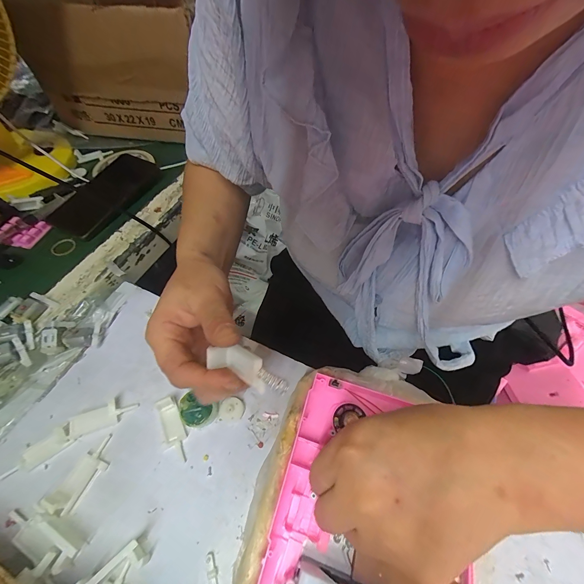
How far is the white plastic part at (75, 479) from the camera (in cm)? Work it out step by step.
Endpoints: (112, 436), (38, 510)
True span ≈ 9.0 cm
Apparent span = √((112 − 38)² + (510 − 436)²) = 105 px
Focal length ≈ 280 px
Depth = focal length × true span ÷ apparent span = 280 × 9.0 ÷ 105 = 24.0 cm
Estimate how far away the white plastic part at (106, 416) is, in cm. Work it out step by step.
Endpoints: (67, 435), (138, 404)
True span ≈ 7.4 cm
Apparent span = √((138 − 67)² + (435 − 404)²) = 77 px
Depth = focal length × true span ÷ apparent span = 280 × 7.4 ÷ 77 = 26.9 cm
